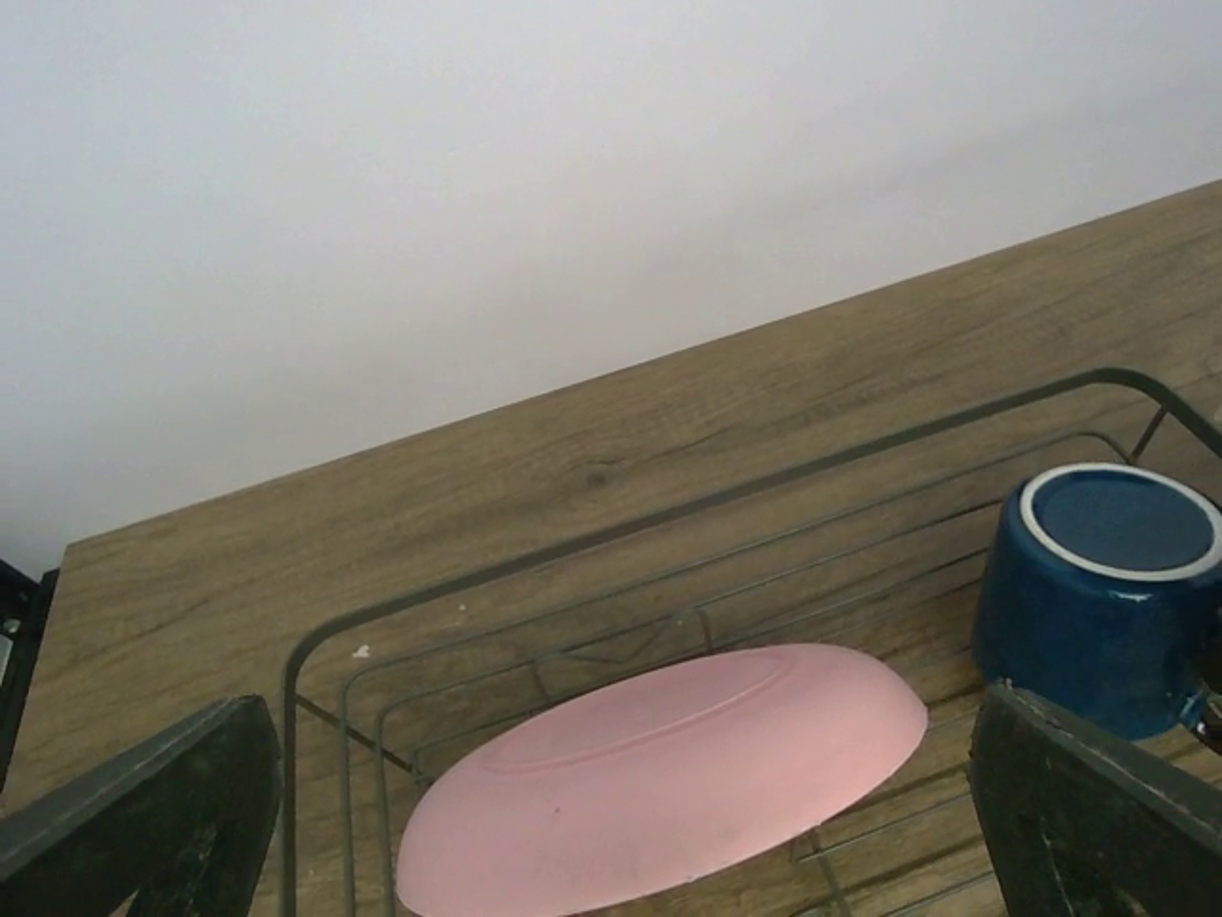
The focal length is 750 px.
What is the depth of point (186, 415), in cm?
48.1
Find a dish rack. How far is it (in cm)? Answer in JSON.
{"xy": [854, 545], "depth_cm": 43.3}
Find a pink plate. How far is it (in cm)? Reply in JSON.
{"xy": [676, 772], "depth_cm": 20.5}
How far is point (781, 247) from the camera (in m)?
0.517
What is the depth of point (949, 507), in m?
0.440
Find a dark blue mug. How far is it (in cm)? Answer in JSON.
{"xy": [1100, 587], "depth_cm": 26.9}
